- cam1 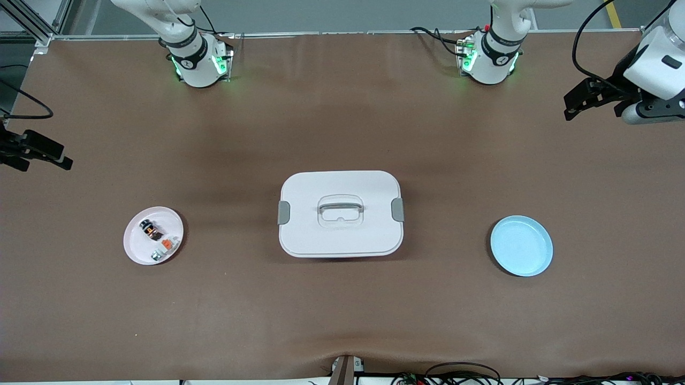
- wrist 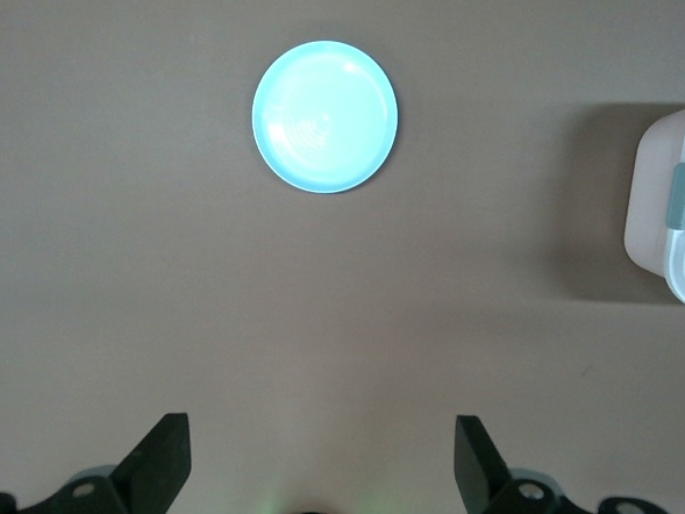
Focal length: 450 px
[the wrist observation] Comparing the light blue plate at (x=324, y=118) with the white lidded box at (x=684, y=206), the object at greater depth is the light blue plate.
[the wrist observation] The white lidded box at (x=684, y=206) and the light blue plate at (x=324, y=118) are 410 mm apart.
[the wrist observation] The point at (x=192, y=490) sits 709 mm from the camera.
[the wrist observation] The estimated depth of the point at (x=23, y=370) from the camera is 693 mm.
